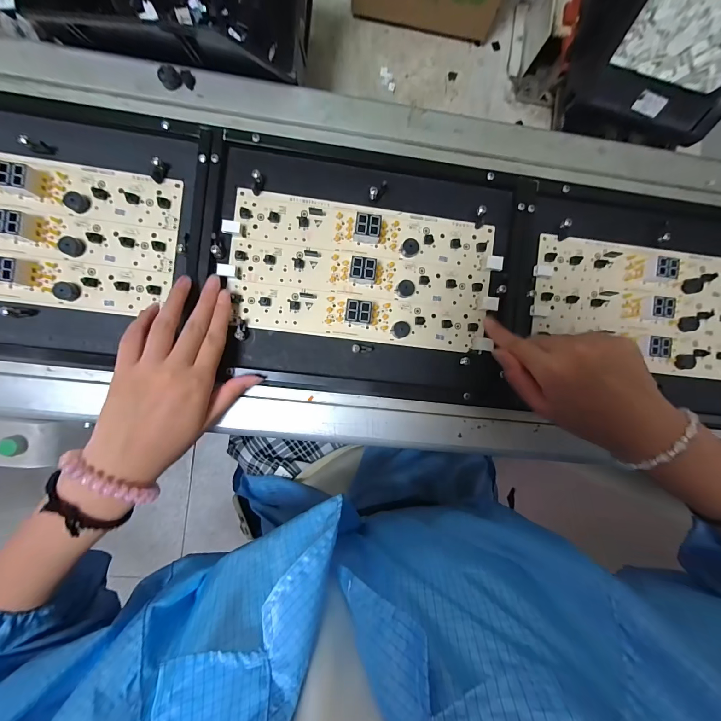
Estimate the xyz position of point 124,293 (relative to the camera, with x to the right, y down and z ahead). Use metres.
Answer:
(-0.219, -0.062, 0.299)

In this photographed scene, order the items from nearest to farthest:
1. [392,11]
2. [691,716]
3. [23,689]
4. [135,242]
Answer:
1. [691,716]
2. [23,689]
3. [135,242]
4. [392,11]

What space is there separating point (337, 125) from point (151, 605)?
44.9 cm

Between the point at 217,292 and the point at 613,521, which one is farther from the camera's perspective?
the point at 613,521

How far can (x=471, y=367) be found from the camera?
1.079ft

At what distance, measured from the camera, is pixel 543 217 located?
331 millimetres

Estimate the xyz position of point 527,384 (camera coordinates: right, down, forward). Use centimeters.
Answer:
(13.6, 1.9, 26.4)

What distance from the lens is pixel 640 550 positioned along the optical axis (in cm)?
41.2

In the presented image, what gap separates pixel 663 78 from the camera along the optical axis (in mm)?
332

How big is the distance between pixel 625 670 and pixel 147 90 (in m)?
0.56

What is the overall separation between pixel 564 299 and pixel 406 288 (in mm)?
171

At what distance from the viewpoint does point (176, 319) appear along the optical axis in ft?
0.88

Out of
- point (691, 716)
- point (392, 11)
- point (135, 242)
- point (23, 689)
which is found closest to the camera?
point (691, 716)

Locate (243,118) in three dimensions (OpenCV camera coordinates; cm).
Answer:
(-10.9, -22.5, 30.0)

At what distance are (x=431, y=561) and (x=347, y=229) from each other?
0.30 meters

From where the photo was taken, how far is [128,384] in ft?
0.80

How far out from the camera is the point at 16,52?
0.28 metres

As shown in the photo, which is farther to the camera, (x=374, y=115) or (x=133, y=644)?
(x=374, y=115)

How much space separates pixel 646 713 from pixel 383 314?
0.30 meters

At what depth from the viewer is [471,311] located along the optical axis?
0.33m

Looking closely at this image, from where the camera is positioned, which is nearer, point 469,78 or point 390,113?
point 390,113

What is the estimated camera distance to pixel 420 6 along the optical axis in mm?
401

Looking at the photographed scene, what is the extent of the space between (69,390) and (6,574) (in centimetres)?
14.3
